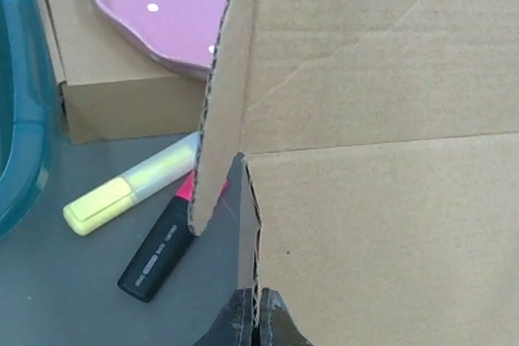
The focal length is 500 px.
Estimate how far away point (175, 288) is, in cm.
33.8
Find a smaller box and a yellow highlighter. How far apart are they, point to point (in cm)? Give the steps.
Smaller box: at (117, 93), depth ≈ 32.6 cm
Yellow highlighter: at (135, 185), depth ≈ 34.4 cm
Gap in the image plane ≈ 5.9 cm
Depth gap = 34.4 - 32.6 = 1.8 cm
Total distance = sqrt(gap in the image plane^2 + depth gap^2) = sqrt(5.9^2 + 1.8^2) = 6.2 cm
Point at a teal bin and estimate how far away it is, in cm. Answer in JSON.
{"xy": [14, 134], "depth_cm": 26.2}
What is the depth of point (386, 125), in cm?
17.1
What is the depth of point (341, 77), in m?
0.157
